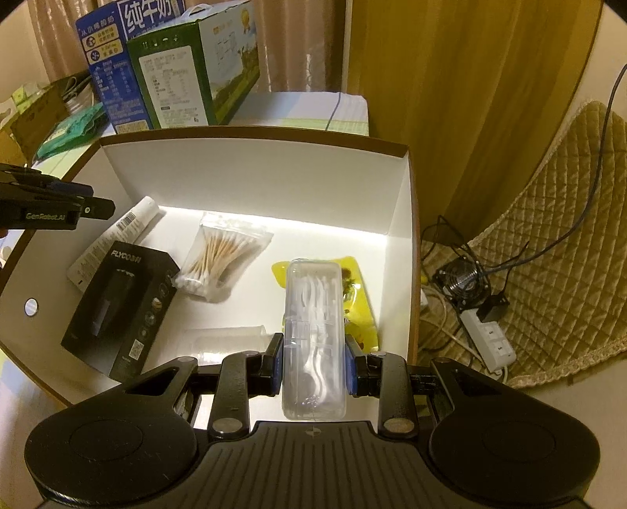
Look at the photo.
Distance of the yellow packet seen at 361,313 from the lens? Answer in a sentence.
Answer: Its depth is about 24.2 cm.
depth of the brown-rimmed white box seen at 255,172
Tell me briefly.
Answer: Somewhere near 26.6 cm.
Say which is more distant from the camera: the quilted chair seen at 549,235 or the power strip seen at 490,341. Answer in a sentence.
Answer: It would be the power strip.
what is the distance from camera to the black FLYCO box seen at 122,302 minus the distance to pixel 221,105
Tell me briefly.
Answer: Approximately -17.7 cm.
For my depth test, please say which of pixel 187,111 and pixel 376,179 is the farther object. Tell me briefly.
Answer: Pixel 187,111.
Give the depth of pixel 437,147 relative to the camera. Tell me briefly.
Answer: About 56.4 cm from the camera.
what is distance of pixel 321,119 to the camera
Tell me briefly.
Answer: Estimated at 43.9 cm.
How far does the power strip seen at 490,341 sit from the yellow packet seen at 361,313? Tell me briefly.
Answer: Looks like 43.6 cm.
